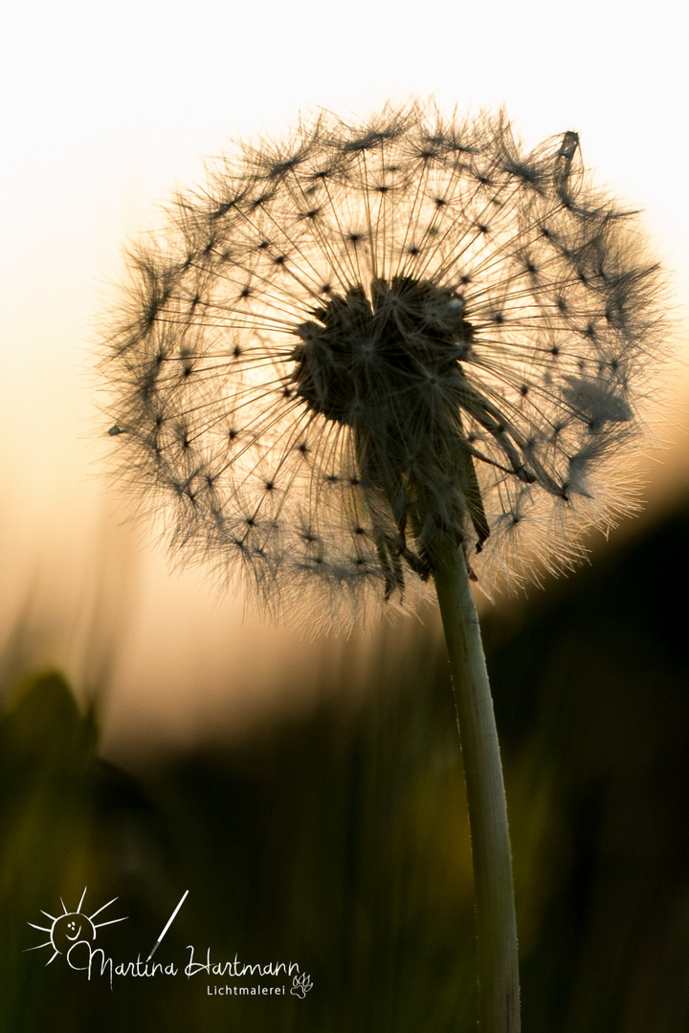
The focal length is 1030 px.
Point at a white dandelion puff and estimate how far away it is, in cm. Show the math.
Location: (385, 362)
Edge pixels: (120, 440), (657, 279)
Apparent size = sqrt((657 - 120)^2 + (440 - 279)^2) = 561 px
Real size ≈ 4.5 cm
Depth = focal length * real size / apparent size = 1030 * 4.5 / 561 = 8.3 cm
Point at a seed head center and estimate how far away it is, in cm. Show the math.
Location: (380, 352)
Edge pixels: (298, 389), (463, 313)
Apparent size = sqrt((463 - 298)^2 + (389 - 313)^2) = 182 px
Real size ≈ 1.4 cm
Depth = focal length * real size / apparent size = 1030 * 1.4 / 182 = 7.9 cm
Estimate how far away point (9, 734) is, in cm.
11.4
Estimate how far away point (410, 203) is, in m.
0.08
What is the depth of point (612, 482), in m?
0.09
